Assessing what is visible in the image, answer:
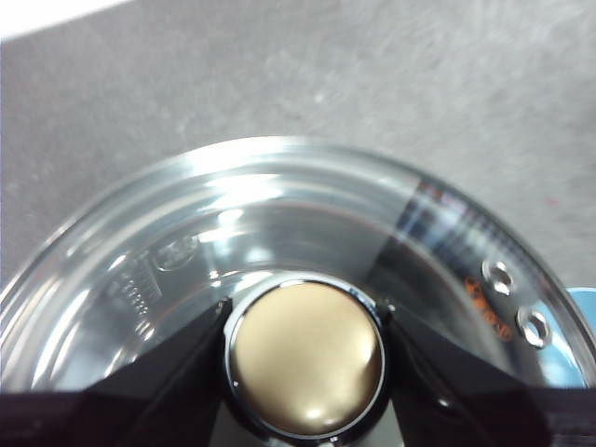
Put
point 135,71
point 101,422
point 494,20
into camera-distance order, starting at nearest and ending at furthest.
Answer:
point 101,422 → point 135,71 → point 494,20

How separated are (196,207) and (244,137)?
10.23 inches

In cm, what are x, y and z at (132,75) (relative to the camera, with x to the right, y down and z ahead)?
(-19.0, -16.3, 46.8)

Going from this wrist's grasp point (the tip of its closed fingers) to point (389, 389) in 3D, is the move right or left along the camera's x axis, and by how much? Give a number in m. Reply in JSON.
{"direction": "right", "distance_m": 0.021}

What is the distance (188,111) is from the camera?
1.461 feet

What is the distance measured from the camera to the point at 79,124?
42.2 centimetres

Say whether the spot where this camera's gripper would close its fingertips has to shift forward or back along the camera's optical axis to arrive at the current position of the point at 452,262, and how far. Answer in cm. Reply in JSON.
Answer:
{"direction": "forward", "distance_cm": 5.6}

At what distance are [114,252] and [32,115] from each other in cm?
34.1

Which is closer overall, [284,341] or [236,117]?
[284,341]

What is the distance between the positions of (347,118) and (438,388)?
405mm

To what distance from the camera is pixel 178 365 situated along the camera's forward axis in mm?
88

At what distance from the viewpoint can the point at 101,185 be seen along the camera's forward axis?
1.261 feet

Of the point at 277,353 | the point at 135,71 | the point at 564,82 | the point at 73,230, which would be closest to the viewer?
the point at 277,353

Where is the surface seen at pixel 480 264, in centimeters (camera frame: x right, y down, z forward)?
(7.2, 1.7, 17.4)

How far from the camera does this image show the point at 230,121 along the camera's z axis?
0.44 meters

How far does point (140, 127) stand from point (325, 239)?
30.6cm

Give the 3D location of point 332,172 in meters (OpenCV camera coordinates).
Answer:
(0.013, -0.024, 0.195)

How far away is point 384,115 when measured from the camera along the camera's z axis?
1.529 feet

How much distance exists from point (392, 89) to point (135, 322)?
0.41 metres

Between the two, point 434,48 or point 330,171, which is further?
point 434,48

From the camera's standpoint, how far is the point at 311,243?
0.20 metres

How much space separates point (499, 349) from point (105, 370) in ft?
0.51

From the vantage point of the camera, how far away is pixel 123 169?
1.300 ft

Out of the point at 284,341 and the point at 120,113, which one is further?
the point at 120,113

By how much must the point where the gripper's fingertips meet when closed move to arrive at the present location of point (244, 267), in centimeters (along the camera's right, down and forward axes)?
(-3.0, -0.9, 7.8)

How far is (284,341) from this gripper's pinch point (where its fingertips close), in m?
0.02

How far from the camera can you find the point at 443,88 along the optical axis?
499 mm
